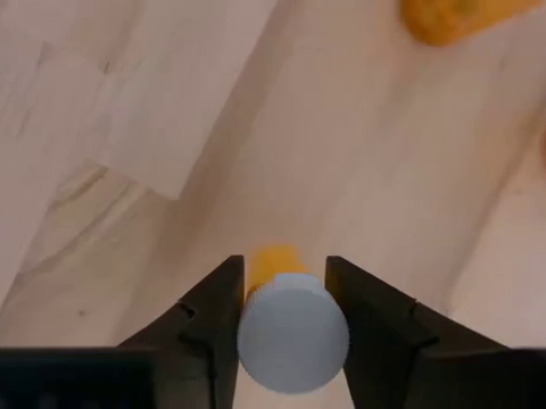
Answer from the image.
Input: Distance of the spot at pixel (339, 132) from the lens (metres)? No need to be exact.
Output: 0.17
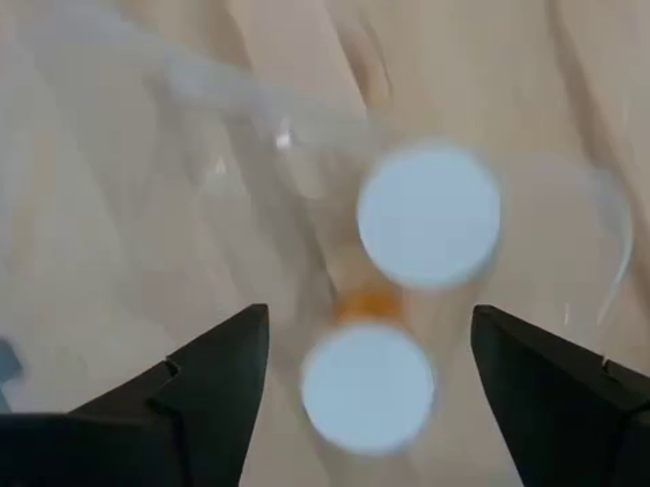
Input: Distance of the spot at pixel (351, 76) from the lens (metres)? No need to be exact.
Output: 0.20
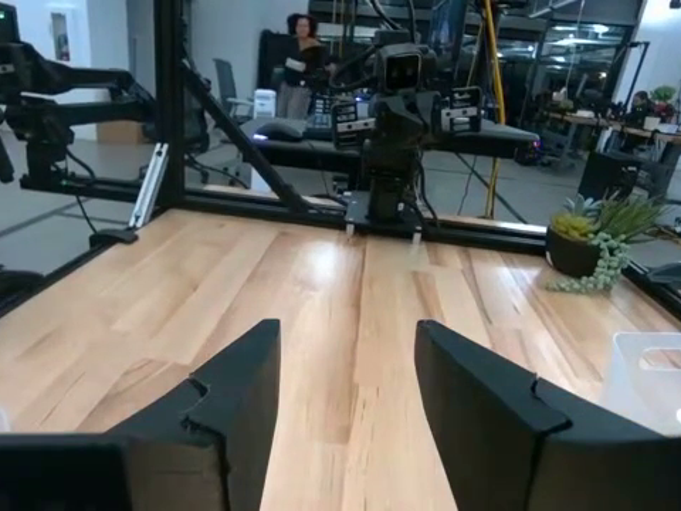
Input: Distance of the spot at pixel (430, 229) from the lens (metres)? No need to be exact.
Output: 0.77
